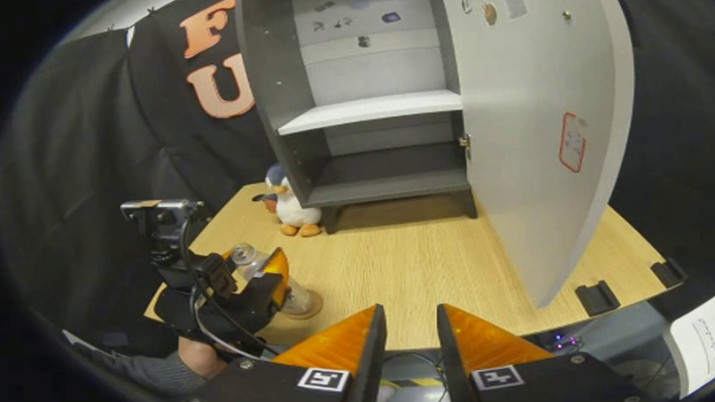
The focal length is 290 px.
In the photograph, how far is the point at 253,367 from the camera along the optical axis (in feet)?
0.255

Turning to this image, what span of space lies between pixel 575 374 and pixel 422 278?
0.535 m

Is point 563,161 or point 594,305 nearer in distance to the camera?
point 563,161

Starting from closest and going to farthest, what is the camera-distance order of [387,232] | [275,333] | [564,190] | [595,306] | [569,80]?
[569,80] → [564,190] → [595,306] → [275,333] → [387,232]

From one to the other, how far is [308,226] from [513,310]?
61.2 cm

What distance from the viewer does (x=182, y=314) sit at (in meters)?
0.246

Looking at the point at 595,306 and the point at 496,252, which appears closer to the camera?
the point at 595,306

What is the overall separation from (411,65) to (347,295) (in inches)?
29.39

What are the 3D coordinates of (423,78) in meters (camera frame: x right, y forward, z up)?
(0.193, 0.787, 0.438)

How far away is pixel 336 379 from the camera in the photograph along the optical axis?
0.073 metres

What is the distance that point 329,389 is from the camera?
0.067 m

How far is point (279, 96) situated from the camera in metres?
0.617

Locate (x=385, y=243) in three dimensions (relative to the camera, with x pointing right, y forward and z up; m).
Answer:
(0.069, 0.696, -0.122)

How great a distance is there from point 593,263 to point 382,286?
0.478m

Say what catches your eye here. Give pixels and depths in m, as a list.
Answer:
- open cabinet door (547,114): 0.193 m

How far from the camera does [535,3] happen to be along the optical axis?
5.32 inches

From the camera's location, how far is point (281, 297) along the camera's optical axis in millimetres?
348

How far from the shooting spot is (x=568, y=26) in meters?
0.112
